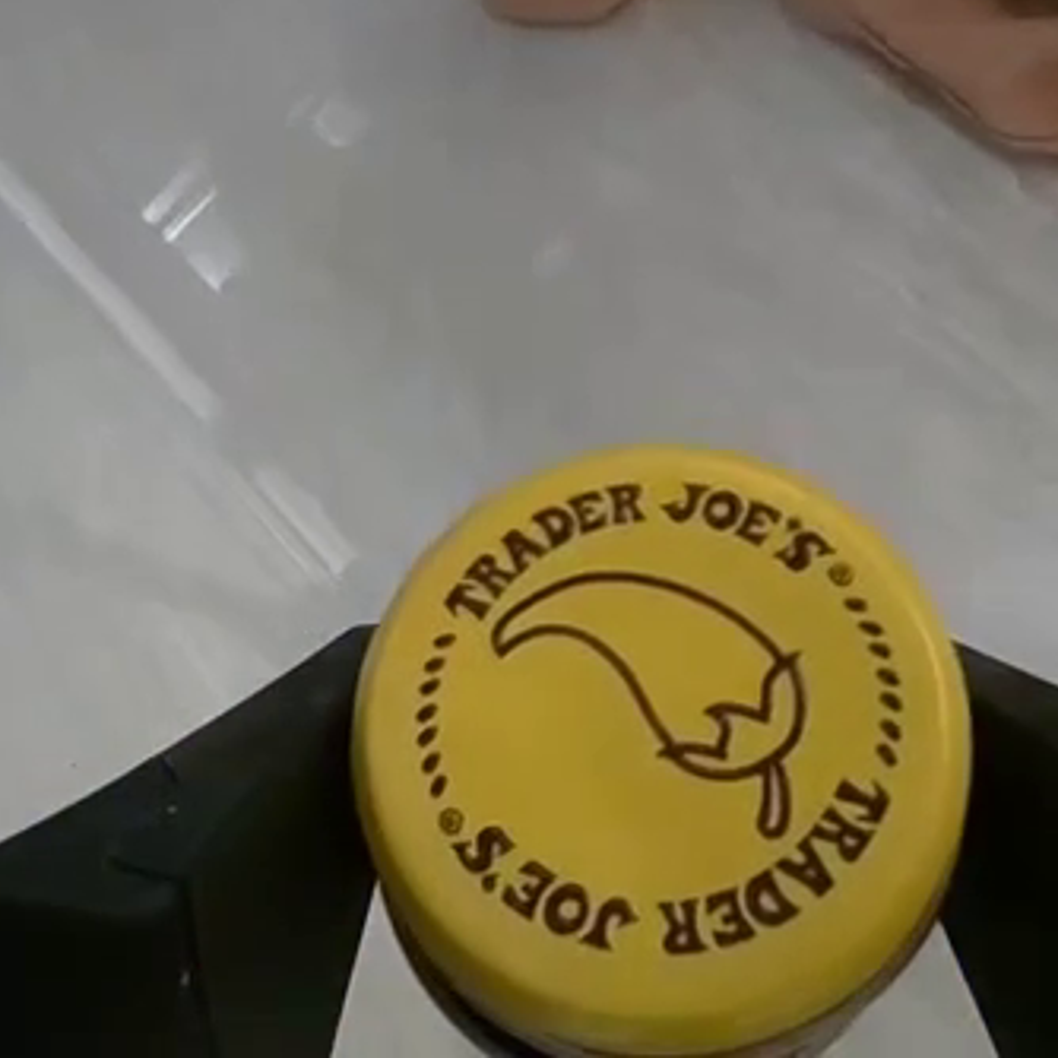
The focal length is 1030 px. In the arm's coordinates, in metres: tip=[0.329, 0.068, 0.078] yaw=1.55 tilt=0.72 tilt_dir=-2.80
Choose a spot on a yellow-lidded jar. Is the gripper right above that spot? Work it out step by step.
Yellow-lidded jar: pixel (660, 749)
Spot straight below the gripper: (654, 665)
Error right in the image: about 0.006 m
Error up in the image: about -0.010 m
Image right, in the arm's axes = (cos(yaw), sin(yaw)) = (cos(1.55), sin(1.55)) = (0.021, 1.000)
Image up, in the arm's axes = (-sin(yaw), cos(yaw)) = (-1.000, 0.021)
Move = error right * image right + error up * image up = 0.006 * (0.021, 1.000) + (-0.010) * (-1.000, 0.021) = (0.010, 0.006) m
Target = tip + move = (0.329, 0.068) + (0.010, 0.006) = (0.339, 0.074) m
Distance to move = sqrt(0.010^2 + 0.006^2) = 0.012 m
Lined up (within 0.02 m)? 0.012 < 0.02, so yes
